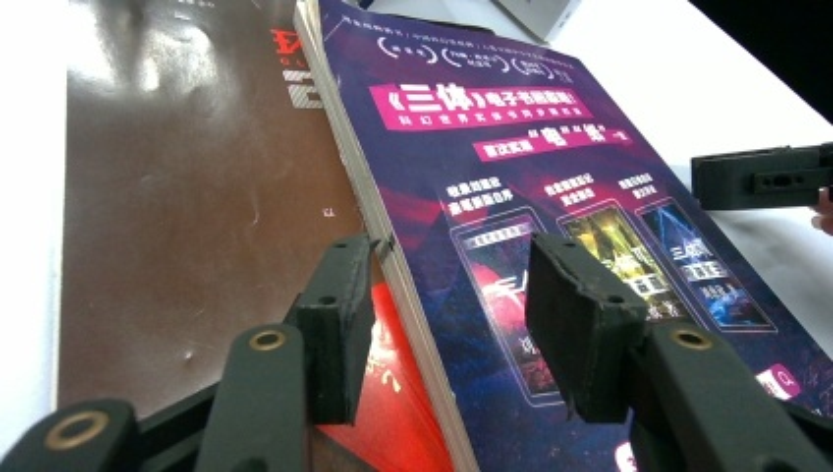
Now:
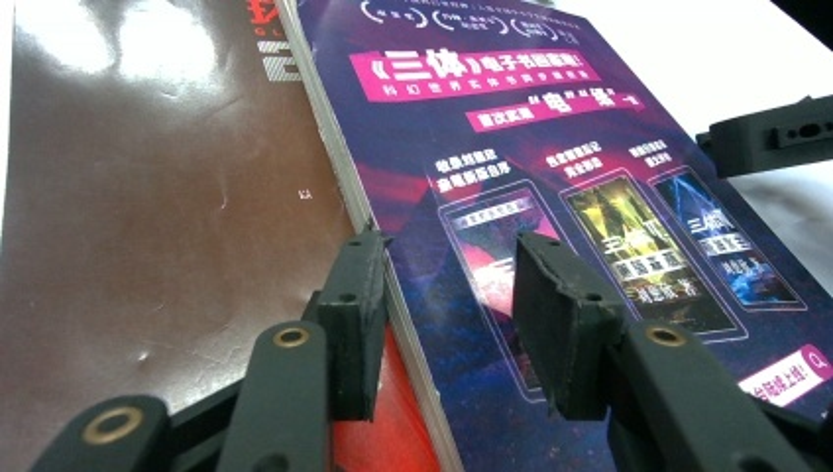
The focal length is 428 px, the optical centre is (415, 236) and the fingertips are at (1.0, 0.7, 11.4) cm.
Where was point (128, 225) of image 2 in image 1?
[172, 235]
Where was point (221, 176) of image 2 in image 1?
[252, 193]
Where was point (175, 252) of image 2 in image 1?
[214, 262]
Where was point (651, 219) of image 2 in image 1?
[638, 246]
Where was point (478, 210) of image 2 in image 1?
[485, 232]
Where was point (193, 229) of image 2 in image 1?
[229, 241]
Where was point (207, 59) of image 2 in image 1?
[238, 86]
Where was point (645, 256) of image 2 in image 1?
[633, 279]
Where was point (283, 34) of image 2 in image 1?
[306, 64]
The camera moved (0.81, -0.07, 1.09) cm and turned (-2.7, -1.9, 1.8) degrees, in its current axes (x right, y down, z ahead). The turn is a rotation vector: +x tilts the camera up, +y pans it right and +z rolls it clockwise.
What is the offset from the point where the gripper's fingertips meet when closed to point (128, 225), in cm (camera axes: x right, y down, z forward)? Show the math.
Match in image 1: (172, 235)
Lens distortion: small
With the camera's turn undone = (172, 235) rotated by (2.7, 1.9, -1.8) degrees = (190, 222)
Parallax in x = 190 - 128 = 62 px
Pixels from centre = 190 - 415 = -225 px
Depth = (focal length * move right - pixels from centre * move ahead) / parallax = (428 * 0.81 - (-225) * 1.09) / 62 = (346.68 - (-245.25)) / 62 = 591.93 / 62 = 9.5 cm
Right of the camera = (x - centre x) * depth / focal length = (128 - 415) * 9.5 / 428 = -6.4 cm
Down from the camera = (y - centre y) * depth / focal length = (225 - 236) * 9.5 / 428 = -0.2 cm
Offset = (right, down, depth) - fingertips = (-6.4, -0.2, 9.5) - (1.0, 0.7, 11.4) = (-7.4, -0.9, -1.9) cm
Between the fingers? no
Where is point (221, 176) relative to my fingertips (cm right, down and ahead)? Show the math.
Match in image 1: (252, 193)
Lens distortion: small
With the camera's turn undone = (252, 193) rotated by (2.7, 1.9, -1.8) degrees = (266, 178)
Parallax in x = 266 - 221 = 45 px
Pixels from centre = 266 - 415 = -149 px
Depth = (focal length * move right - pixels from centre * move ahead) / parallax = (428 * 0.81 - (-149) * 1.09) / 45 = (346.68 - (-162.41)) / 45 = 509.09 / 45 = 11.3 cm
Right of the camera = (x - centre x) * depth / focal length = (221 - 415) * 11.3 / 428 = -5.1 cm
Down from the camera = (y - centre y) * depth / focal length = (176 - 236) * 11.3 / 428 = -1.6 cm
Offset = (right, down, depth) - fingertips = (-5.1, -1.6, 11.3) - (1.0, 0.7, 11.4) = (-6.1, -2.3, -0.1) cm
Between the fingers? no
